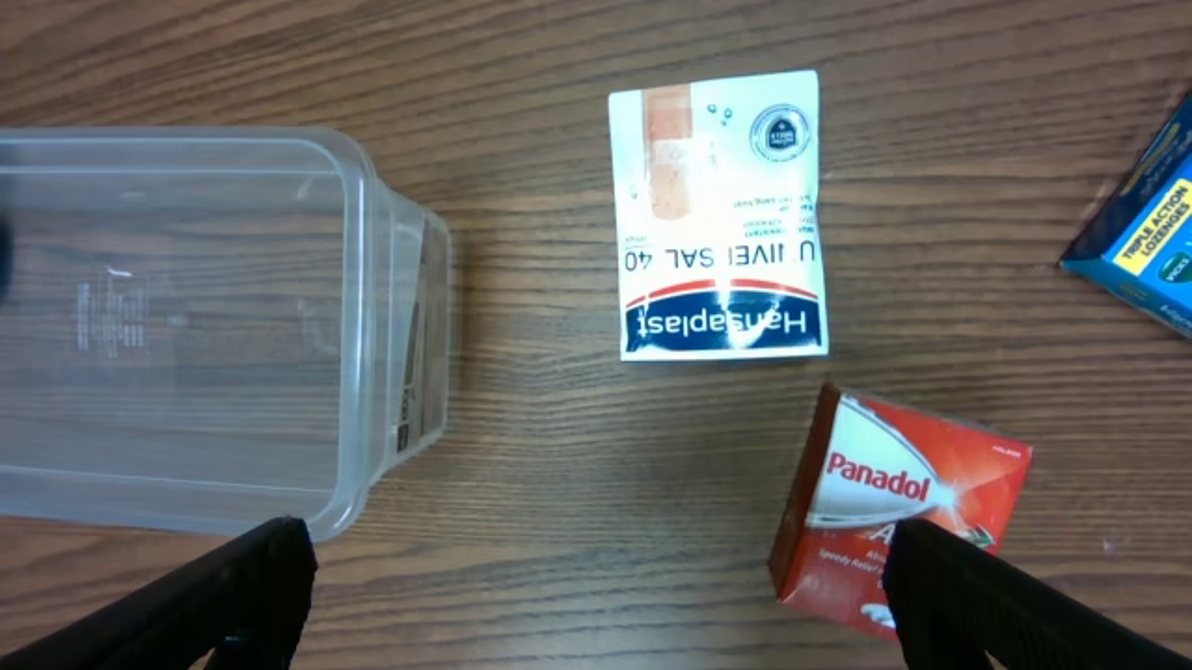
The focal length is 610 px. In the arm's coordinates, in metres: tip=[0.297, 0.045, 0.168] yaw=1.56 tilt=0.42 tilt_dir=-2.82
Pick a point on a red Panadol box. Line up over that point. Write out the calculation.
Red Panadol box: pixel (900, 464)
Spot straight below the gripper: (648, 398)
Error right in the picture: about 0.096 m
Error up in the picture: about -0.018 m
Picture right, in the arm's axes = (cos(yaw), sin(yaw)) = (cos(1.56), sin(1.56)) = (0.011, 1.000)
Picture up, in the arm's axes = (-sin(yaw), cos(yaw)) = (-1.000, 0.011)
Move = error right * picture right + error up * picture up = 0.096 * (0.011, 1.000) + (-0.018) * (-1.000, 0.011) = (0.019, 0.096) m
Goal = tip + move = (0.297, 0.045) + (0.019, 0.096) = (0.316, 0.141) m
Distance to move = sqrt(0.019^2 + 0.096^2) = 0.098 m
Already lined up (within 0.02 m)? 0.098 >= 0.02, so no
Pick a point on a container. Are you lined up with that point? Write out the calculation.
Container: pixel (226, 268)
Spot straight below the gripper: (648, 398)
Error right in the picture: about -0.217 m
Error up in the picture: about 0.060 m
Picture right, in the arm's axes = (cos(yaw), sin(yaw)) = (cos(1.56), sin(1.56)) = (0.011, 1.000)
Picture up, in the arm's axes = (-sin(yaw), cos(yaw)) = (-1.000, 0.011)
Move = error right * picture right + error up * picture up = -0.217 * (0.011, 1.000) + 0.060 * (-1.000, 0.011) = (-0.062, -0.216) m
Goal = tip + move = (0.297, 0.045) + (-0.062, -0.216) = (0.235, -0.171) m
Distance to move = sqrt((-0.062)^2 + (-0.216)^2) = 0.225 m
Lined up (within 0.02 m)? 0.225 >= 0.02, so no
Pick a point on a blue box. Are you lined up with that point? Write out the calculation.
Blue box: pixel (1131, 248)
Spot straight below the gripper: (648, 398)
Error right in the picture: about 0.170 m
Error up in the picture: about 0.063 m
Picture right, in the arm's axes = (cos(yaw), sin(yaw)) = (cos(1.56), sin(1.56)) = (0.011, 1.000)
Picture up, in the arm's axes = (-sin(yaw), cos(yaw)) = (-1.000, 0.011)
Move = error right * picture right + error up * picture up = 0.170 * (0.011, 1.000) + 0.063 * (-1.000, 0.011) = (-0.061, 0.171) m
Goal = tip + move = (0.297, 0.045) + (-0.061, 0.171) = (0.236, 0.216) m
Distance to move = sqrt((-0.061)^2 + 0.171^2) = 0.182 m
Lined up (within 0.02 m)? 0.182 >= 0.02, so no
